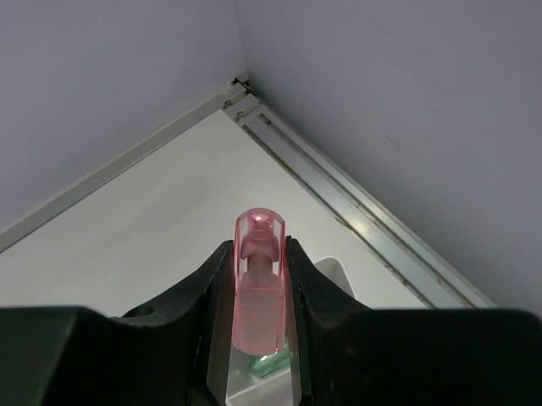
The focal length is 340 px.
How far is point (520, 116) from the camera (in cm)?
20.7
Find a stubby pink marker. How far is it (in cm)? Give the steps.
Location: (258, 304)
Edge pixels: (258, 355), (261, 208)
Size in pixels = sqrt((261 - 258)^2 + (355 - 208)^2) = 147 px
Physical size: about 7.0 cm
Depth = focal length * physical size / size in pixels = 340 * 7.0 / 147 = 16.2 cm
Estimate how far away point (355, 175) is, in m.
0.405
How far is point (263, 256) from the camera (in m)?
0.145
